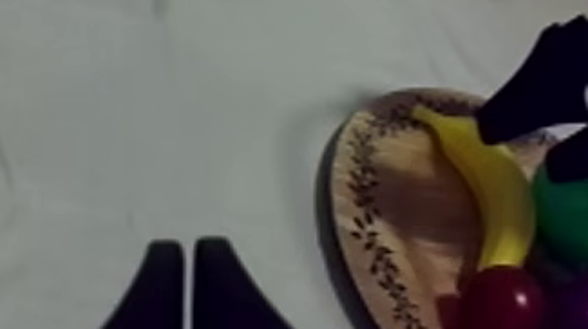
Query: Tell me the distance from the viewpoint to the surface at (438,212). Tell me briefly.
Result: It's 44.3cm away.
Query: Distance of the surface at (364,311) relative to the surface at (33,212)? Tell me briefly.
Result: Straight line: 18.2cm.
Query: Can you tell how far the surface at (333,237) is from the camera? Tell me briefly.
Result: The surface at (333,237) sits about 39.8cm away.
